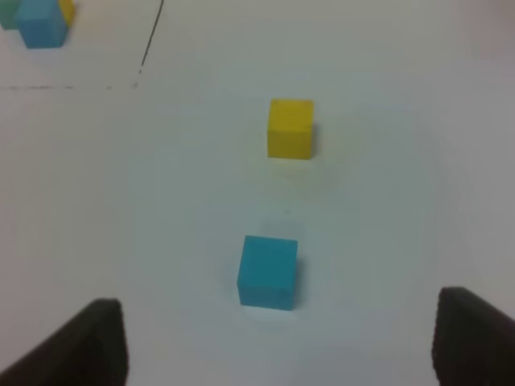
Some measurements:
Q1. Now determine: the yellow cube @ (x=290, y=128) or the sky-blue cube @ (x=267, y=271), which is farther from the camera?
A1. the yellow cube

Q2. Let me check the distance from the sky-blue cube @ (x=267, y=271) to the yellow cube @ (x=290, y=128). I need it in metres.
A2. 0.145 m

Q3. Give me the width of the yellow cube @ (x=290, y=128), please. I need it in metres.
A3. 0.040 m

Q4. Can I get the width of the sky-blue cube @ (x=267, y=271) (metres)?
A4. 0.040 m

